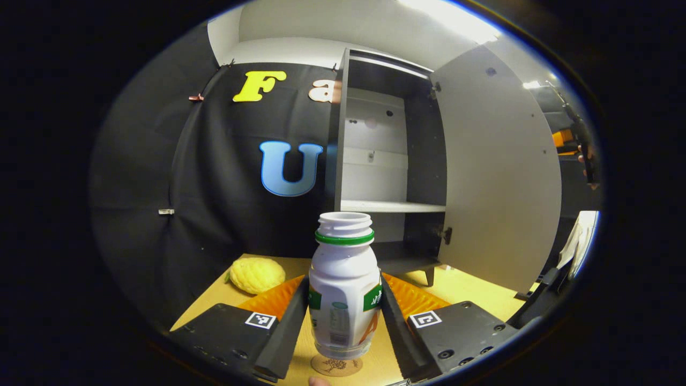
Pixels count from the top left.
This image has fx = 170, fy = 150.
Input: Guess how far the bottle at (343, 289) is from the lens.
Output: I'd estimate 9.1cm.
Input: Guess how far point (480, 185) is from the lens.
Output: I'd estimate 35.0cm.
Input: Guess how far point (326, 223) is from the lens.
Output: I'd estimate 10.4cm.
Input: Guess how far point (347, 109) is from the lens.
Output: I'd estimate 71.6cm.
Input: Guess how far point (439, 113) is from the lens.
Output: I'd estimate 50.1cm.
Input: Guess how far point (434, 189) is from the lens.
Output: I'd estimate 56.6cm.
